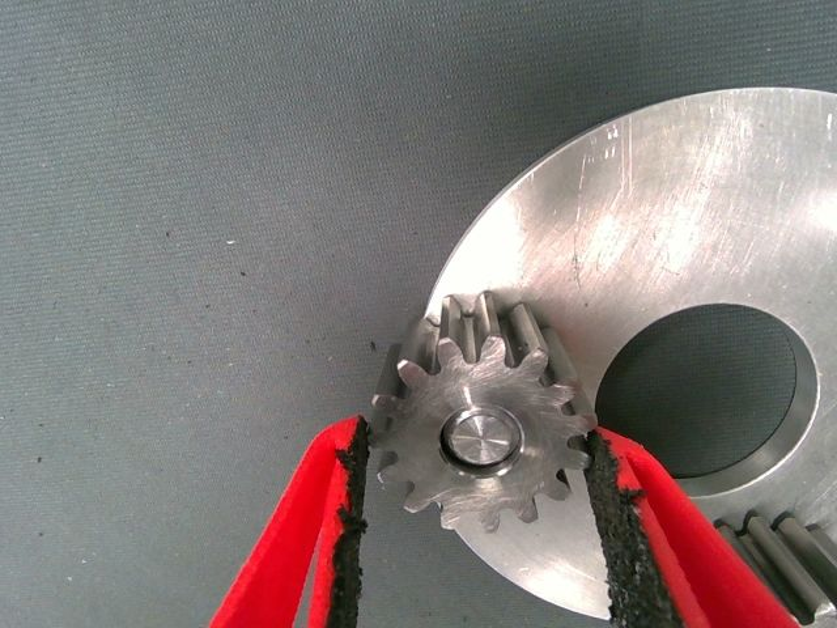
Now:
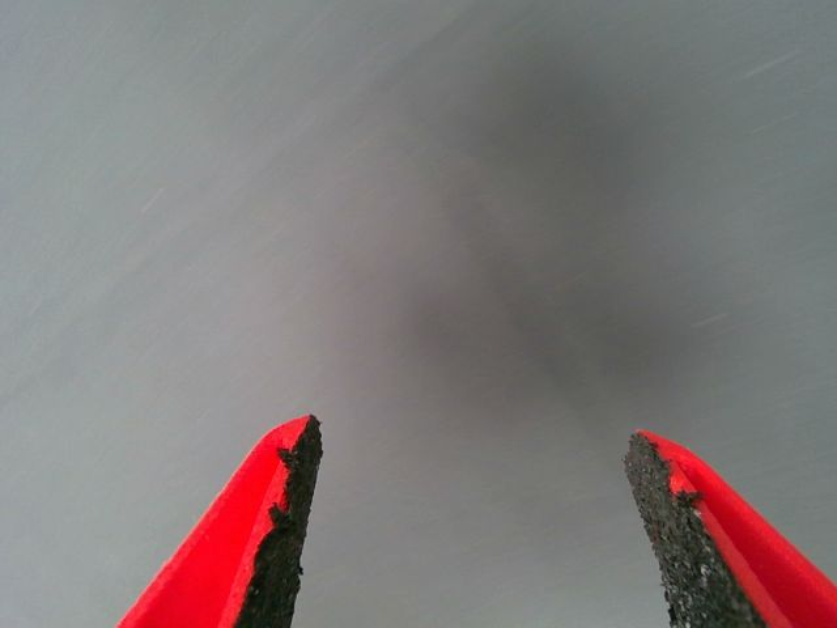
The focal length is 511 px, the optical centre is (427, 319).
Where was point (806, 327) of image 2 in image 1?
[130, 578]
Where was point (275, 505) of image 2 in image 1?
on the gripper
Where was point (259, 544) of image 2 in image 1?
on the gripper
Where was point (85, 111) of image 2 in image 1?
out of view
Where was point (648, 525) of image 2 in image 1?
on the gripper
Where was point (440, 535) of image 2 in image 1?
out of view
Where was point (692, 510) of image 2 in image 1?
on the gripper
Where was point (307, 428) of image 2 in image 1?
on the gripper
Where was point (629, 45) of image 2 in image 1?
out of view
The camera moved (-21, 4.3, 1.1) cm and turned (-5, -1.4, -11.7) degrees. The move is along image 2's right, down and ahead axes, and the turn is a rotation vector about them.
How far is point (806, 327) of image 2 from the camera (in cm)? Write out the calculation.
In image 1: (130, 578)
Lens distortion: small
Corrected for the turn = (130, 578) rotated by (5, 1.4, 11.7) degrees = (117, 461)
Shift in x = 117 - 806 = -689 px
Pixels from centre = 117 - 427 = -310 px
Depth = (focal length * move right - pixels from centre * move ahead) / shift = (511 * (-21) - (-310) * 1.1) / (-689) = (-10731 - (-341)) / (-689) = -10390 / (-689) = 15.1 cm
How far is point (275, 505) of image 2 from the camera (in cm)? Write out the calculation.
In image 1: it moves with the camera, so can't triangulate
Depth by eye: about 7.1 cm
